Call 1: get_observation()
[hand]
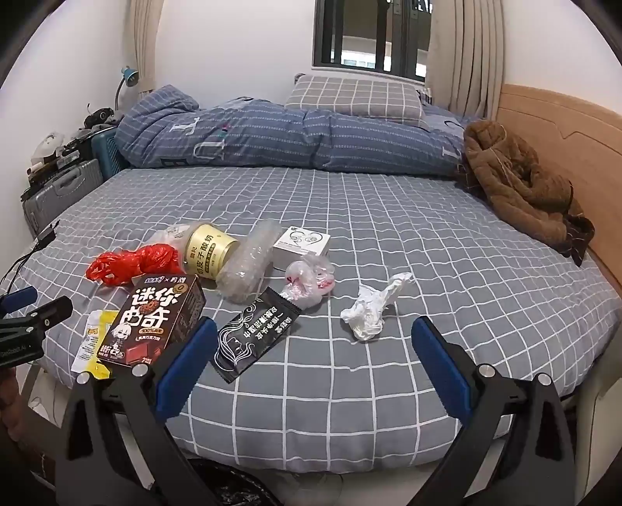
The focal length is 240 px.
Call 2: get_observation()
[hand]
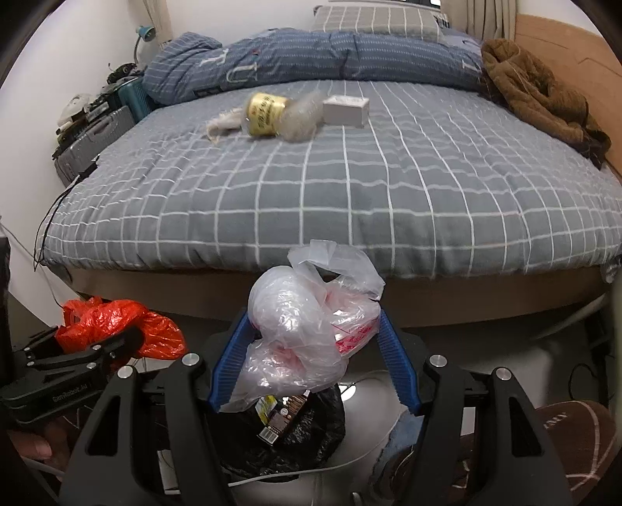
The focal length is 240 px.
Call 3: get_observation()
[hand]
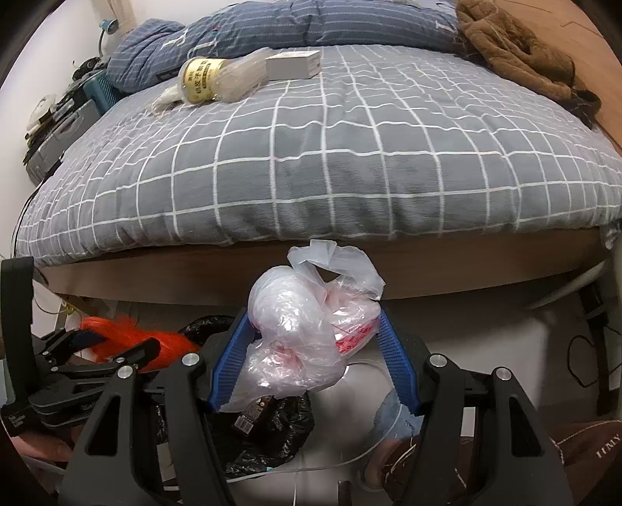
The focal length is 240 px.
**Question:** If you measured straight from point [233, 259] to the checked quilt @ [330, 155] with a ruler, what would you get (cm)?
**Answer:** Roughly 16.1 cm

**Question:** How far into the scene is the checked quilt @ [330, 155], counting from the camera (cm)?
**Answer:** Roughly 17.7 cm

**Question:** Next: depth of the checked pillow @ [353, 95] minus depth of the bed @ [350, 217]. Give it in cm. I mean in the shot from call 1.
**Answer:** Roughly 35.2 cm

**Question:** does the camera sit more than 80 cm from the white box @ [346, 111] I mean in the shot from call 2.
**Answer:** No

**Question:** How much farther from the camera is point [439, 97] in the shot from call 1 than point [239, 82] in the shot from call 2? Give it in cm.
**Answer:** 19.5 cm

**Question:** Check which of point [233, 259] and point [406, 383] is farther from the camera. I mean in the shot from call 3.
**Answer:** Point [233, 259]

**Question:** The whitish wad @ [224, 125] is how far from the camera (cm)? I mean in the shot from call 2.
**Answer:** Roughly 39.5 cm

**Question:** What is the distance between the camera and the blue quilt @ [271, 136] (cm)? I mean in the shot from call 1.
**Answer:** Roughly 76.7 cm

